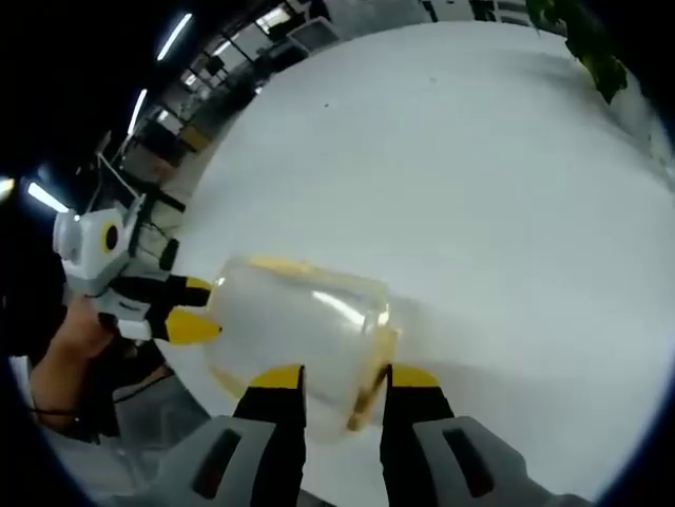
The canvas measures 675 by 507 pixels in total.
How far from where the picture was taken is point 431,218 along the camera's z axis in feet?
0.625

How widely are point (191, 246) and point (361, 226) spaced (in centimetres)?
42.8

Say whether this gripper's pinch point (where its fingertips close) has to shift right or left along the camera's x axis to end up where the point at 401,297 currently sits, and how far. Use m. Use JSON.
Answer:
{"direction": "right", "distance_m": 0.039}

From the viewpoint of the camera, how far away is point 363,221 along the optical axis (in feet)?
0.742

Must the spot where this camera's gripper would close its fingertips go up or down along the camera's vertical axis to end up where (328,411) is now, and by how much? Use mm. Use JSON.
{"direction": "down", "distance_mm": 84}

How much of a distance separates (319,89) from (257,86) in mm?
4573

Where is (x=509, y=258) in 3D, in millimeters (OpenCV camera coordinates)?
(138, 0, 144)

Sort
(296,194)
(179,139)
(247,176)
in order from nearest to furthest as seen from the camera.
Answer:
(296,194) → (247,176) → (179,139)

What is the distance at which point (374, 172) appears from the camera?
0.242 m

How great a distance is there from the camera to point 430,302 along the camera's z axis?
0.167m

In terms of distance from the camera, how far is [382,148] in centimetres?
25.0

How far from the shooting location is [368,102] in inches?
11.95

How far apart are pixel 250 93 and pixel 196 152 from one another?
67.61 inches

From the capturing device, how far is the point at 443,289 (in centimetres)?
16.5

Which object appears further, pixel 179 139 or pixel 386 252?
pixel 179 139

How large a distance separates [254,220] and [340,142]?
0.175m

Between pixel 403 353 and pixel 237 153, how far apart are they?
22.81 inches

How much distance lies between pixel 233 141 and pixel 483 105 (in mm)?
670

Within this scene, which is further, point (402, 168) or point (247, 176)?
point (247, 176)

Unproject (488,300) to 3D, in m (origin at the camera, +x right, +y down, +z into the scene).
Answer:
(0.115, 0.033, 0.143)

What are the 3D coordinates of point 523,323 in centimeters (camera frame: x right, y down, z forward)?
(13.9, 5.0, 12.2)

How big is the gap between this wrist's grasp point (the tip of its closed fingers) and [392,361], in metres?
0.056

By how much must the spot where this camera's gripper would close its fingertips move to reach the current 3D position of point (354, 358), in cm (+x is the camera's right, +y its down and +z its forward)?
(0.0, 2.8, 4.4)

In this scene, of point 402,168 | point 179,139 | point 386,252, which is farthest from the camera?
point 179,139

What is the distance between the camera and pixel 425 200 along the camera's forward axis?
199 millimetres

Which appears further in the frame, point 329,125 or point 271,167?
point 271,167

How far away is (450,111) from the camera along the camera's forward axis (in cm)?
22.0
